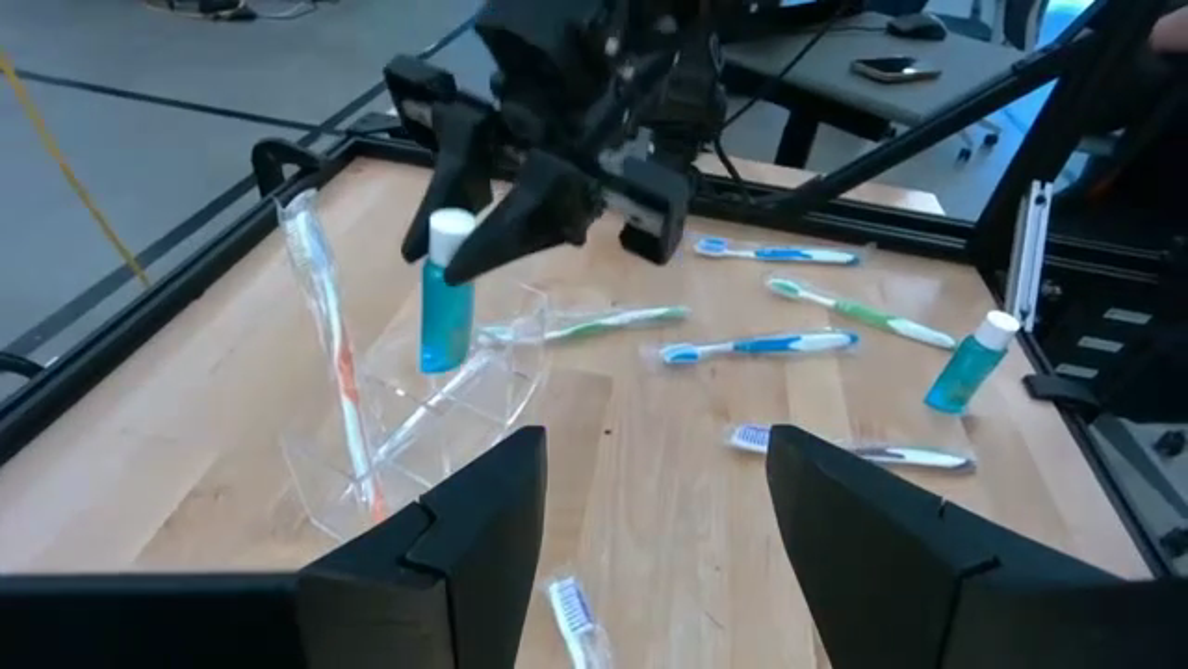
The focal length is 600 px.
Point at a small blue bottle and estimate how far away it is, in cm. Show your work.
Pixel: (979, 352)
Edges: (937, 410), (1008, 314)
Size in pixels = sqrt((1008 - 937)^2 + (410 - 314)^2) = 119 px
True size: about 9.1 cm
Distance from the camera = focal length * true size / size in pixels = 600 * 9.1 / 119 = 45.9 cm
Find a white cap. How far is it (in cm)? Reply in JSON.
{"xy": [451, 222], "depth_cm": 27.9}
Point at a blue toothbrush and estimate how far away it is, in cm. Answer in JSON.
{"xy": [806, 342], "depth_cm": 51.7}
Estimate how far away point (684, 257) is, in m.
0.608
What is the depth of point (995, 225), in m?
0.631
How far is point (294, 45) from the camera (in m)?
3.413
